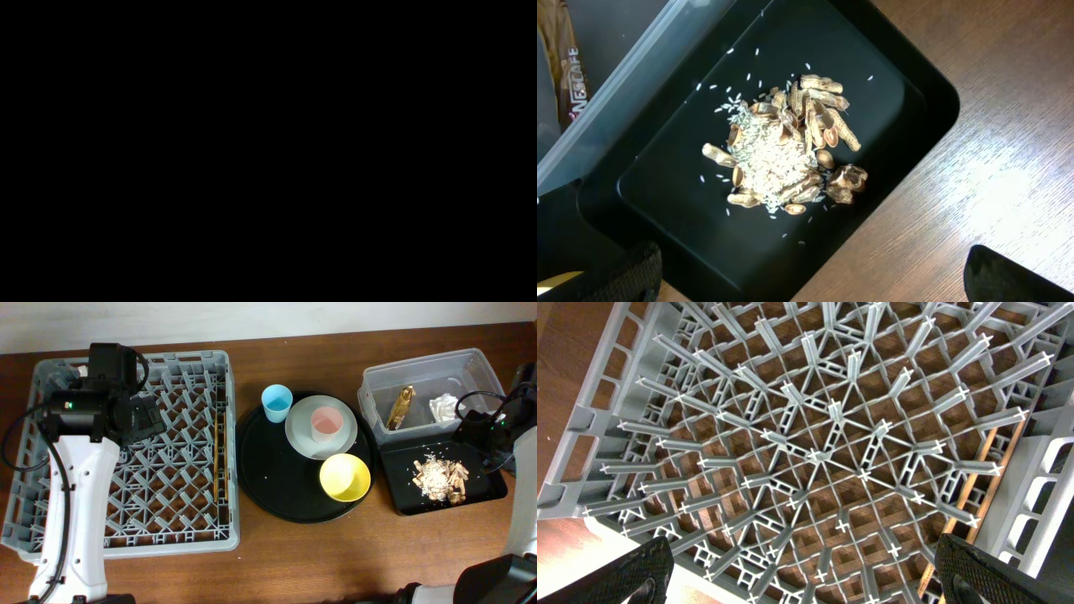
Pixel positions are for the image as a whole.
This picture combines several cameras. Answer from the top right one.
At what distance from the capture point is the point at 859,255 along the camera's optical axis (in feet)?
1.022

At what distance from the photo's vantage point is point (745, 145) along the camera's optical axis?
27.8 cm

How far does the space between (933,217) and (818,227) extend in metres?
0.111

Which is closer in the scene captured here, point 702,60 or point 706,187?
point 702,60

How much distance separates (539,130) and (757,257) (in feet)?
0.710

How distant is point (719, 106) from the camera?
0.918ft

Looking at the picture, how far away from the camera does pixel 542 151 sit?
265 millimetres

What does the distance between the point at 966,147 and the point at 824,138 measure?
0.136 m

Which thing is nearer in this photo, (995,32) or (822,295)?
(995,32)

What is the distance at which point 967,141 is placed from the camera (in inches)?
11.69

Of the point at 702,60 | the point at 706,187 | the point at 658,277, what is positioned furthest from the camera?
the point at 706,187

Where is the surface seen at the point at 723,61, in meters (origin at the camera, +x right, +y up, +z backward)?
(-0.070, 0.077, -0.274)

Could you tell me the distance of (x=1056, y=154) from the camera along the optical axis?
0.995 ft

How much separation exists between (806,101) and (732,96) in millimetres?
65

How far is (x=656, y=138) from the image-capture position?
0.282m

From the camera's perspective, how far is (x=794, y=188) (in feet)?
0.940

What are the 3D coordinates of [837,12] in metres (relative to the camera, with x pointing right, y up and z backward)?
(0.027, 0.119, -0.271)
